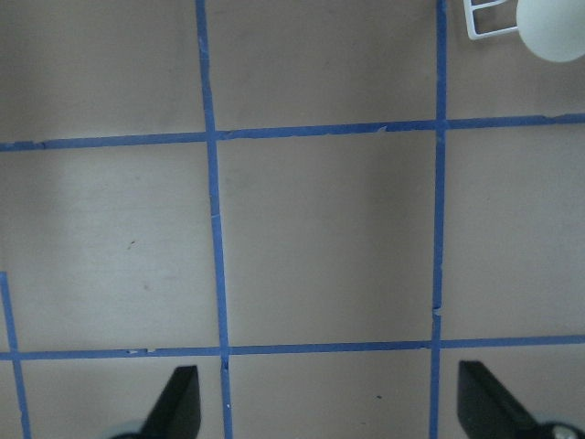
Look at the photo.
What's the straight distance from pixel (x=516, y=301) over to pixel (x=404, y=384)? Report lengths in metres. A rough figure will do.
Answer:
0.15
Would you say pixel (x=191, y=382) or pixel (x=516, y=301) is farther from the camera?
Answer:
pixel (x=516, y=301)
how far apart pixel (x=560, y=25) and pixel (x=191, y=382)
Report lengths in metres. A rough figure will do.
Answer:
0.36
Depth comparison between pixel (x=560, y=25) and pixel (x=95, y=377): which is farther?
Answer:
pixel (x=95, y=377)
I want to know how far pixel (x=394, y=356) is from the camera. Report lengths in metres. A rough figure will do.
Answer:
0.48
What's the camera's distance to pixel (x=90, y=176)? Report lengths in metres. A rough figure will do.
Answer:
0.45
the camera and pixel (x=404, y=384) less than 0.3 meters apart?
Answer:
no
